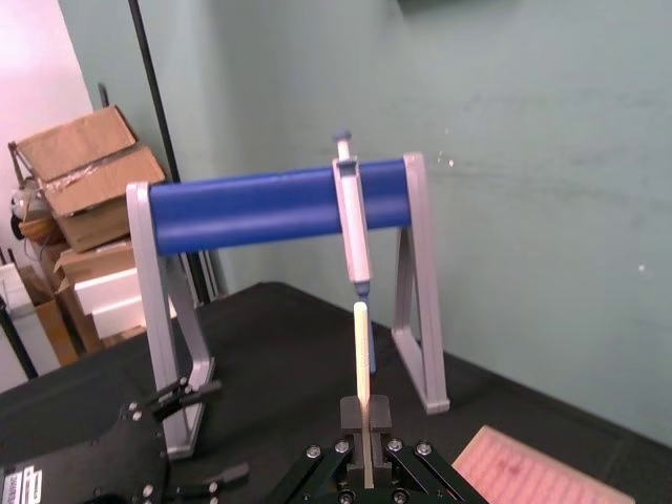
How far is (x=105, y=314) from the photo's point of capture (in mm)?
1531

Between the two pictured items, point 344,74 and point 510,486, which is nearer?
point 510,486

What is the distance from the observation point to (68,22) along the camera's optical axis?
2025 millimetres

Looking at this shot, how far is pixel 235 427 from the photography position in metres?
0.47

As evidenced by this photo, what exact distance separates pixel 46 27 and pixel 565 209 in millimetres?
2492

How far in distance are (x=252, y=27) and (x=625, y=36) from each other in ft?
2.78

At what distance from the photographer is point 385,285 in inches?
39.40

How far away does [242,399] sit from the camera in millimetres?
511

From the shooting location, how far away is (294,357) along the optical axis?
0.58 metres

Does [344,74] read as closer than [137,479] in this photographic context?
No

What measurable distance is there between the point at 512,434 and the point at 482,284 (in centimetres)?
42.0

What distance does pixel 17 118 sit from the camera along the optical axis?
203.7 centimetres

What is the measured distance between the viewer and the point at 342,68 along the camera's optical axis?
2.894ft

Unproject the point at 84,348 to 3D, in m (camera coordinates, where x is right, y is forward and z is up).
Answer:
(-1.194, 1.916, -0.418)

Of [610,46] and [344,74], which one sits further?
[344,74]

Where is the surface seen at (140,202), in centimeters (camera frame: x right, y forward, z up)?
(-19.0, 39.2, 5.4)

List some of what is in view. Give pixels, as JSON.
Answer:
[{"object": "thermometer", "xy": [362, 358]}]

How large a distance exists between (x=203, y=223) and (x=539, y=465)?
0.36 metres
